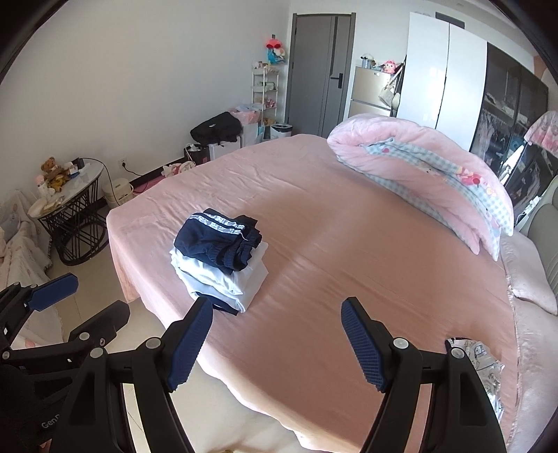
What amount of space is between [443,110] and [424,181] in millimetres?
1329

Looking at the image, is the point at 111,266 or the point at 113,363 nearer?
the point at 113,363

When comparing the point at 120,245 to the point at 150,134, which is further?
the point at 150,134

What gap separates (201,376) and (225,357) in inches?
18.94

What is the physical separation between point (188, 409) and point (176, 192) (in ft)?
2.67

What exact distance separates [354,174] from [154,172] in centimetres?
173.8

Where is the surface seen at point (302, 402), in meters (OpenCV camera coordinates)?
(0.039, 0.269, 0.293)

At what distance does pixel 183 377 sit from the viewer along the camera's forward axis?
0.243ft

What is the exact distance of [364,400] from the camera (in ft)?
0.95

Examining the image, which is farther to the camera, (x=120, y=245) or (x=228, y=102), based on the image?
(x=228, y=102)

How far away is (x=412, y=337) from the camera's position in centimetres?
38.2

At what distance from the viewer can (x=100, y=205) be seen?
1352 millimetres

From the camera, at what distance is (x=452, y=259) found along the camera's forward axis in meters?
0.58

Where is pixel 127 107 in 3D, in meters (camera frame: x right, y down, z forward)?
(-1.282, -1.144, 1.212)

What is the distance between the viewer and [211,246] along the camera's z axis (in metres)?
0.36

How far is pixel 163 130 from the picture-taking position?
160.5 centimetres

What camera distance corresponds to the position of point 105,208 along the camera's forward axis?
1.37 metres
